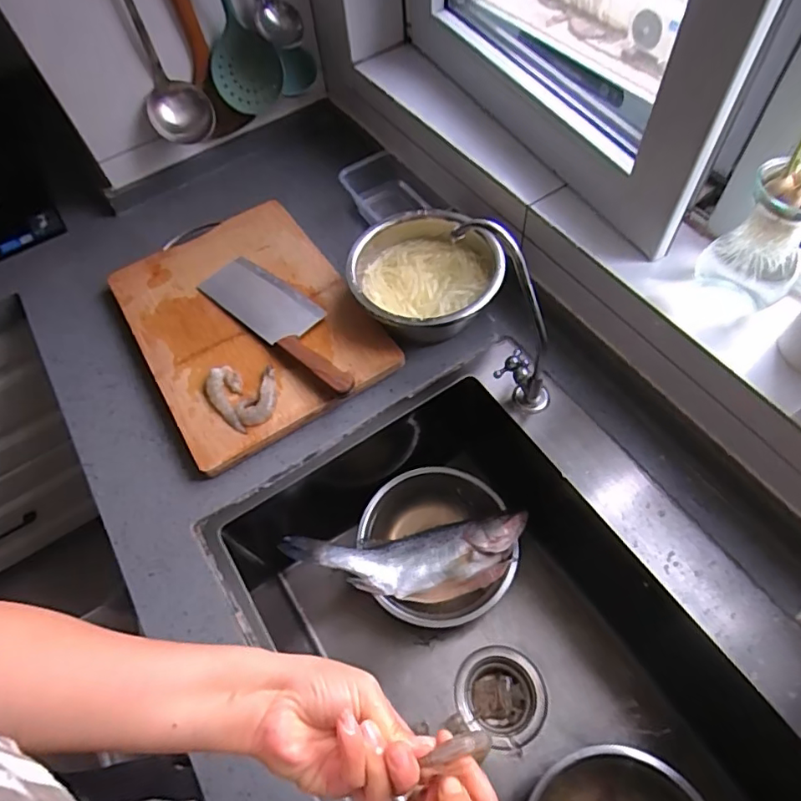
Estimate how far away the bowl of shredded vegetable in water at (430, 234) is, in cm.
71.3
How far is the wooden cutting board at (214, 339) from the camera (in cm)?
73.5
